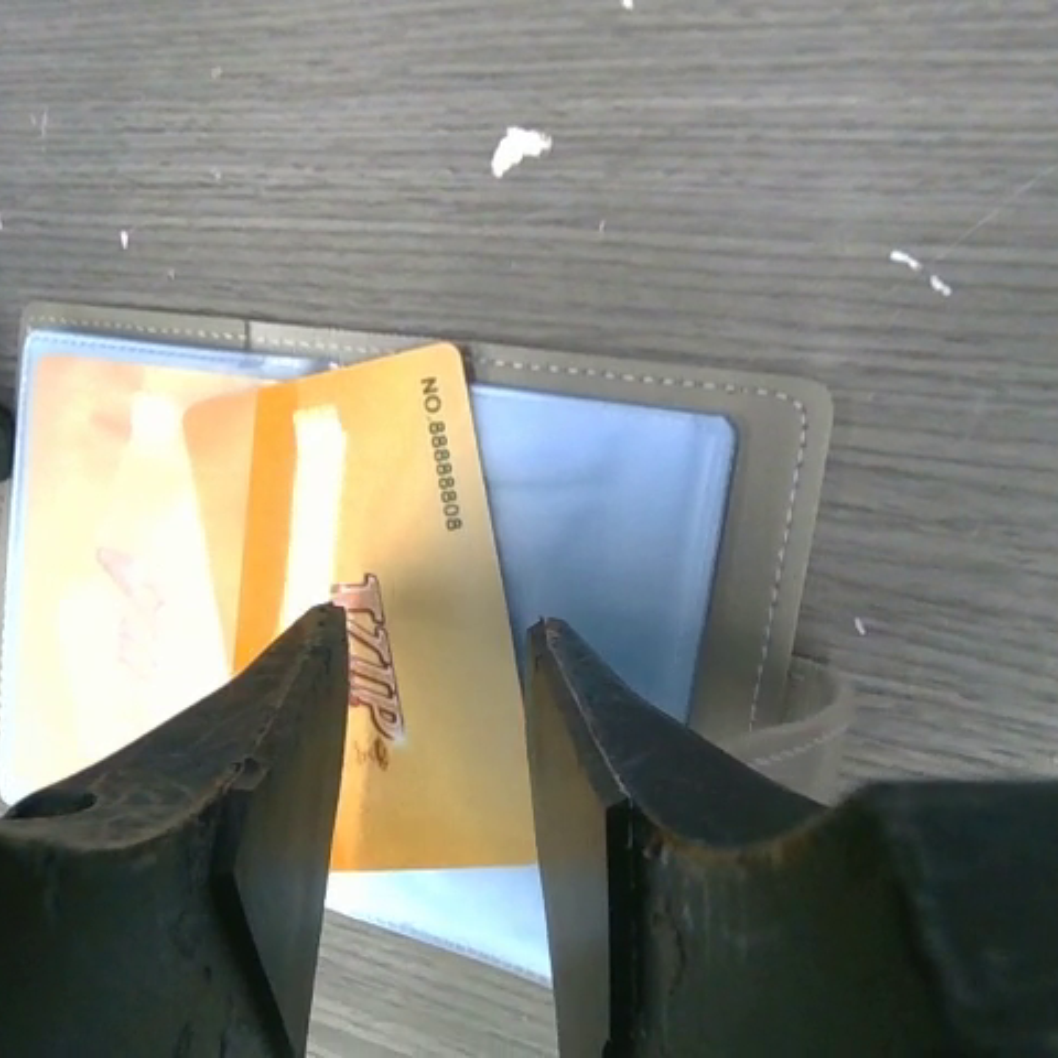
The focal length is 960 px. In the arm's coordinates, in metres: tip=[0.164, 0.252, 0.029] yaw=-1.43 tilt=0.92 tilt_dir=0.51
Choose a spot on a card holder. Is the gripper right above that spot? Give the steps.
Card holder: at (807, 472)
Where the gripper would land: (460, 631)
Error right in the image ≈ 0.053 m
Error up in the image ≈ 0.026 m
Image right, in the arm's axes = (cos(yaw), sin(yaw)) = (cos(-1.43), sin(-1.43)) = (0.140, -0.990)
Image up, in the arm's axes = (-sin(yaw), cos(yaw)) = (0.990, 0.140)
Move = error right * image right + error up * image up = 0.053 * (0.140, -0.990) + 0.026 * (0.990, 0.140) = (0.033, -0.049) m
Target = tip + move = (0.164, 0.252) + (0.033, -0.049) = (0.197, 0.203) m
Length of the move = sqrt(0.033^2 + (-0.049)^2) = 0.059 m
Lined up (within 0.02 m)? 0.059 >= 0.02, so no
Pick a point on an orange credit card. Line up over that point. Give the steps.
Orange credit card: at (395, 497)
Where the gripper would land: (460, 631)
Error right in the image ≈ -0.012 m
Error up in the image ≈ 0.022 m
Image right, in the arm's axes = (cos(yaw), sin(yaw)) = (cos(-1.43), sin(-1.43)) = (0.140, -0.990)
Image up, in the arm's axes = (-sin(yaw), cos(yaw)) = (0.990, 0.140)
Move = error right * image right + error up * image up = -0.012 * (0.140, -0.990) + 0.022 * (0.990, 0.140) = (0.020, 0.015) m
Target = tip + move = (0.164, 0.252) + (0.020, 0.015) = (0.184, 0.267) m
Length of the move = sqrt(0.020^2 + 0.015^2) = 0.025 m
Lined up to begin with (within 0.02 m)? 0.025 >= 0.02, so no
